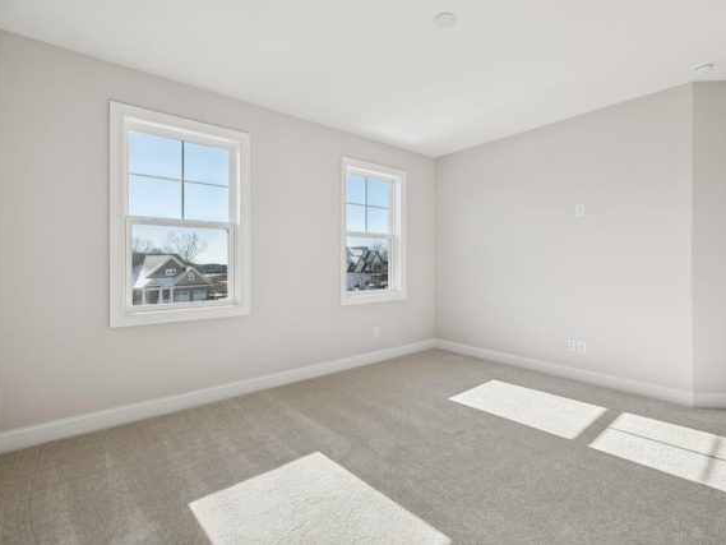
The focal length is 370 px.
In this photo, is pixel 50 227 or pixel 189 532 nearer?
pixel 189 532

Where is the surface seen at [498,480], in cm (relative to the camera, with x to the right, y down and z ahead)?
(75, 116, 204)

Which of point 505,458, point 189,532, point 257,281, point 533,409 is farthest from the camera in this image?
point 257,281

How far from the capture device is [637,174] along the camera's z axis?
3.25 metres

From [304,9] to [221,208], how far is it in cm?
180

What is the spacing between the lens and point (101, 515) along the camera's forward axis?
187 cm

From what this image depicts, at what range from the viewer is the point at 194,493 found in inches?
79.3

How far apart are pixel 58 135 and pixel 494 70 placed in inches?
124

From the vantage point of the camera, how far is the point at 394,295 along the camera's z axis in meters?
4.72

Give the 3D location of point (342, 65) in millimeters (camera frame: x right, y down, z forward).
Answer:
(-149, -1561, 2828)

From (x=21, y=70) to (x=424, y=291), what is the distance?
429cm

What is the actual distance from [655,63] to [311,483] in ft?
12.1

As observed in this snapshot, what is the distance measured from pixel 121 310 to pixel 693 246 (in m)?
4.55

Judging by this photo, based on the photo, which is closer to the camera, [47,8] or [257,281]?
[47,8]

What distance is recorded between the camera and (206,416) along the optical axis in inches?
117

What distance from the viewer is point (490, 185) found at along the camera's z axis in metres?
4.45

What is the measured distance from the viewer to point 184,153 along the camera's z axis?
10.6 ft

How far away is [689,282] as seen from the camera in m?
2.96

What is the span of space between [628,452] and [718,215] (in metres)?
2.13

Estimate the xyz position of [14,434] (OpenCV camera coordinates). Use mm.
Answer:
(-2228, 1040, 2510)

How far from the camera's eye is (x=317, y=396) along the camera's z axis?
11.1 ft

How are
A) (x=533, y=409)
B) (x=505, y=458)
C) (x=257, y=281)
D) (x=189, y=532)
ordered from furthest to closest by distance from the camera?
(x=257, y=281) > (x=533, y=409) > (x=505, y=458) > (x=189, y=532)

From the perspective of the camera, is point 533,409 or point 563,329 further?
point 563,329
